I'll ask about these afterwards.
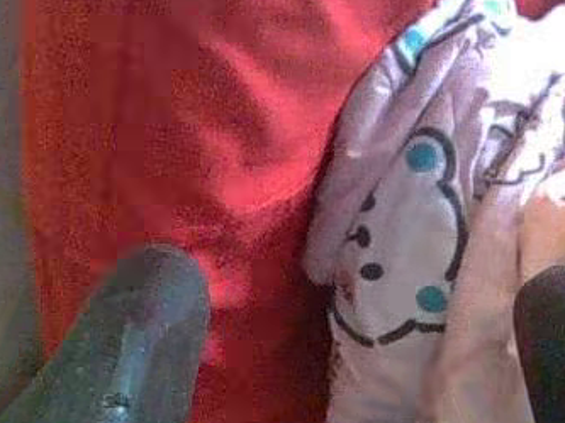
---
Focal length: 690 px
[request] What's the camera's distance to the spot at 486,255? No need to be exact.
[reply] 54 cm
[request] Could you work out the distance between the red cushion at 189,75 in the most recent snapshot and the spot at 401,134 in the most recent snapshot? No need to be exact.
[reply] 25 cm
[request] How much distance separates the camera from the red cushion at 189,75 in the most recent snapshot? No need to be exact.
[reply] 37 cm
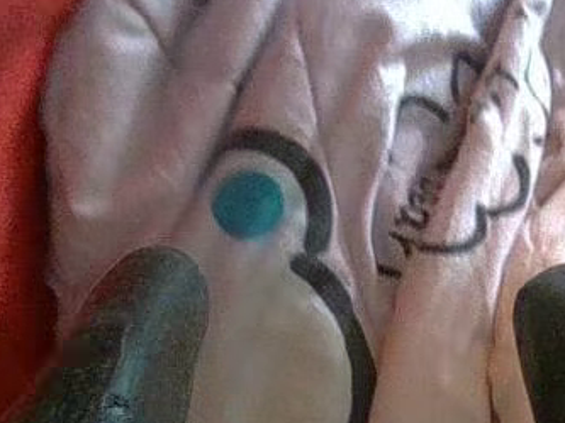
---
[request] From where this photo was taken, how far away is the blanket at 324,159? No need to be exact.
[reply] 24 cm
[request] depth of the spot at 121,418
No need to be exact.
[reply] 6 cm
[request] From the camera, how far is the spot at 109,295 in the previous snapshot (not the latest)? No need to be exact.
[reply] 8 cm
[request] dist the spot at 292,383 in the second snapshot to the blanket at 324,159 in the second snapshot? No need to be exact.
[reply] 8 cm
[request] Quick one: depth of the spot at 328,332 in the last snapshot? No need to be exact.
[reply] 25 cm
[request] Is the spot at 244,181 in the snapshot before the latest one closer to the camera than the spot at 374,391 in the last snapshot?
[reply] no
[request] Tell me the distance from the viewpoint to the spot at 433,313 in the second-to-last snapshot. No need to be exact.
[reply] 57 cm
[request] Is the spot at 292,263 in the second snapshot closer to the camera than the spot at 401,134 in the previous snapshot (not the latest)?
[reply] yes
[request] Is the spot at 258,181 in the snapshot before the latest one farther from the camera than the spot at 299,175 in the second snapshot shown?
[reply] yes
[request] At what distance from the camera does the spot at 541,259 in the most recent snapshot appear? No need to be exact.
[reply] 23 cm
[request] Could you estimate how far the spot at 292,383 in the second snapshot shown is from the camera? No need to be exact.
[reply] 25 cm
